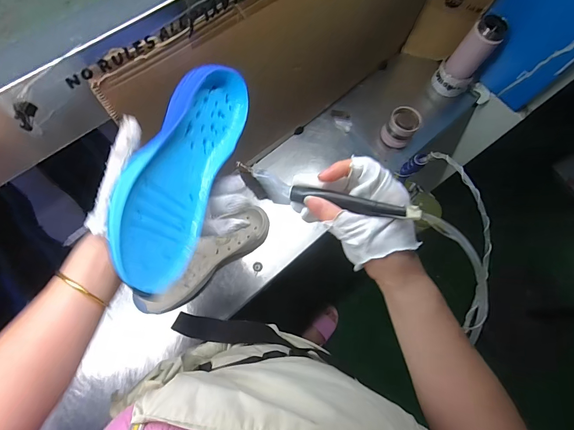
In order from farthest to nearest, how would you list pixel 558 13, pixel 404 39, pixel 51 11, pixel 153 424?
pixel 404 39, pixel 558 13, pixel 51 11, pixel 153 424

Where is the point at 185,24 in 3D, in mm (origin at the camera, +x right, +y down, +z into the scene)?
(-105, -197, 349)

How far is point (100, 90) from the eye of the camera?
33.4 cm

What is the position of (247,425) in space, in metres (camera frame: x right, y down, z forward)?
(-0.027, 0.146, 0.233)

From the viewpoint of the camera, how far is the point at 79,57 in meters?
0.298

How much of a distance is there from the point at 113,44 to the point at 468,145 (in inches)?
37.82

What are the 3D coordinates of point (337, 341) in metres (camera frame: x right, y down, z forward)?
(0.197, 0.499, 1.333)

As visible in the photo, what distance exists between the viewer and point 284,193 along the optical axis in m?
0.311

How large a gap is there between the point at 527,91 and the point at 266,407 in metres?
0.890

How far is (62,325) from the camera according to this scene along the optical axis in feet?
1.024

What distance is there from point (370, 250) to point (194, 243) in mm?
190

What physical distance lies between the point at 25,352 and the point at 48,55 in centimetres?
25.9

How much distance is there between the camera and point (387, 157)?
80.2cm

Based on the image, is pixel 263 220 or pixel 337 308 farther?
pixel 337 308

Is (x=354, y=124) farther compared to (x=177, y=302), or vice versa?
(x=354, y=124)

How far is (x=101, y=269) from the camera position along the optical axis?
33.4cm

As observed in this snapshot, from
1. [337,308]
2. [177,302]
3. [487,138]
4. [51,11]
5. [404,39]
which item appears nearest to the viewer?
[51,11]

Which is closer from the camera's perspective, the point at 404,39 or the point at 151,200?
the point at 151,200

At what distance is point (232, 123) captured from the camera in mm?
407

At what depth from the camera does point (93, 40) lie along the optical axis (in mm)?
296

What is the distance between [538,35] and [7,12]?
89.8 centimetres

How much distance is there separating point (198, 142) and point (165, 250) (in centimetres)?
12.4

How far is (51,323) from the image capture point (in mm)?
308
